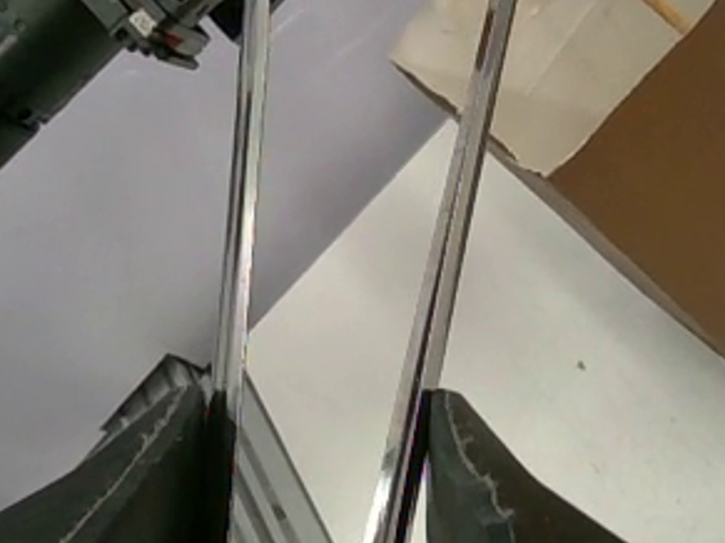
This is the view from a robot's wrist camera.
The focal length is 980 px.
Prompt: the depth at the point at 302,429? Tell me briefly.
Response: The range from the camera to the point at 302,429 is 73.3 cm.

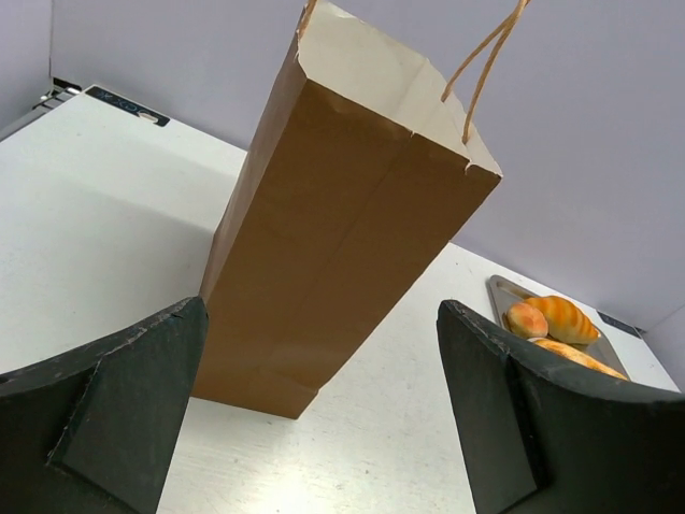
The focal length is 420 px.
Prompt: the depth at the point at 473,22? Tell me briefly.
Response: The range from the camera to the point at 473,22 is 55.9 cm.

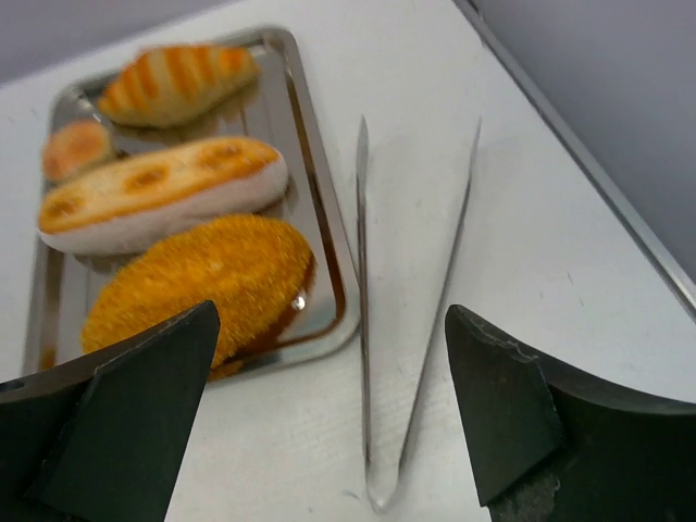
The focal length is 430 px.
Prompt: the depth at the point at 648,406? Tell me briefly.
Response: The range from the camera to the point at 648,406 is 6.5 cm.

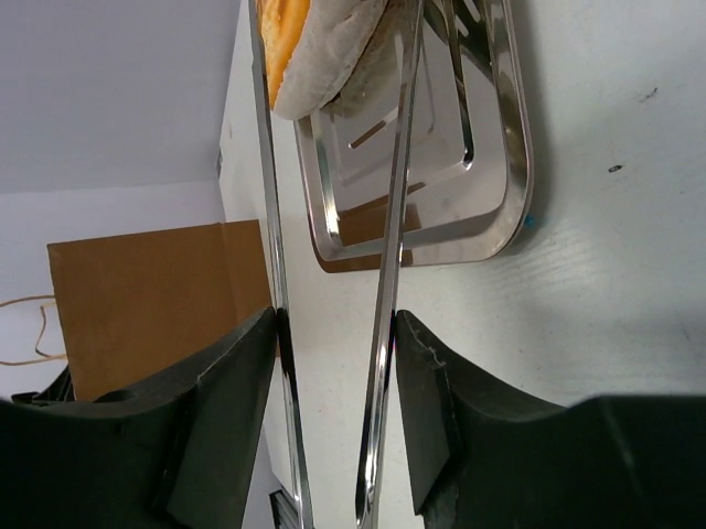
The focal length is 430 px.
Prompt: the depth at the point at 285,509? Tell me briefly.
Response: The range from the camera to the point at 285,509 is 87.4 cm.

